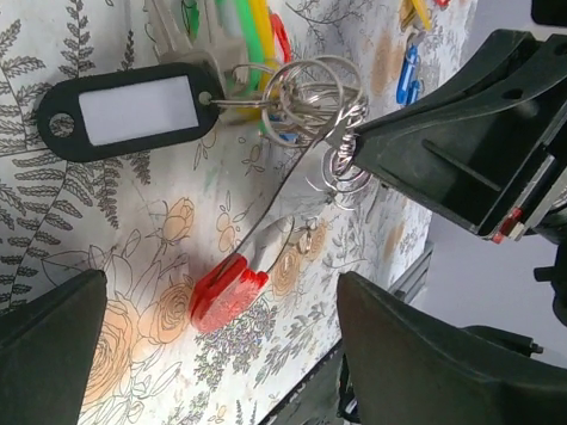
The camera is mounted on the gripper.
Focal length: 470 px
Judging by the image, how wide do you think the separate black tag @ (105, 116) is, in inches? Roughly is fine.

Around 1 in, I'd say.

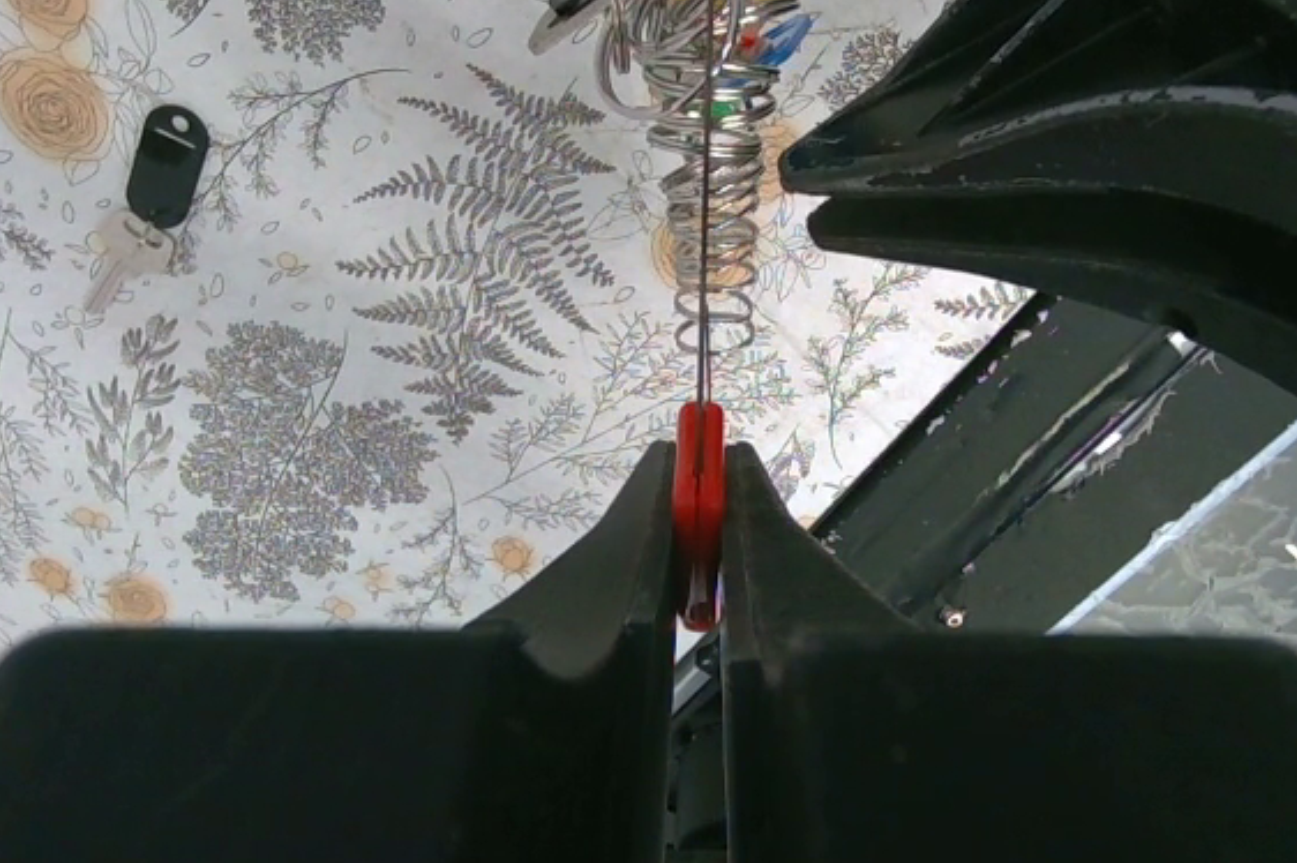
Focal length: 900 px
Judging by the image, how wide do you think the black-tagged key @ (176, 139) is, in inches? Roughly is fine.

Around 1 in, I'd say.

